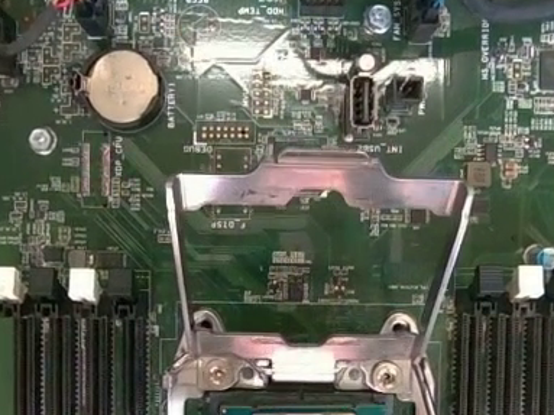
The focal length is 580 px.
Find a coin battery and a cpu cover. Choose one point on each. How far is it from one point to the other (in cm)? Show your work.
Coin battery: pixel (119, 83), depth ~ 15.6 cm
Cpu cover: pixel (311, 181), depth ~ 16.2 cm
Offset in the image plane ~ 5.9 cm
Depth offset = 16.2 - 15.6 = 0.6 cm
Straight-line distance = sqrt(offset in the image plane**2 + depth offset**2) = sqrt(5.9**2 + 0.6**2) = 5.9 cm
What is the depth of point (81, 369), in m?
0.16
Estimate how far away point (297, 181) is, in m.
0.16
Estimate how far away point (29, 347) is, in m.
0.16
